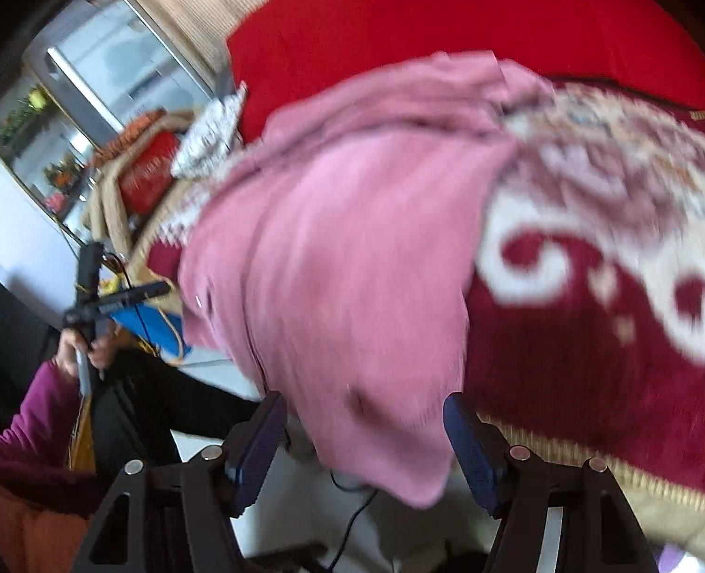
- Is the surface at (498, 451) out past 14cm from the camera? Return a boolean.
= False
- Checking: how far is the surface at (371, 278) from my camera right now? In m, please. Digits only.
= 0.175
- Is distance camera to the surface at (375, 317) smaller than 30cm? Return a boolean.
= True
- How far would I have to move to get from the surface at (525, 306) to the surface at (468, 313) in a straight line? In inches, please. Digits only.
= 1.2
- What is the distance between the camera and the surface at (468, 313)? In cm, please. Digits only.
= 14.5
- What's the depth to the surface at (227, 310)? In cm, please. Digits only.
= 27.6
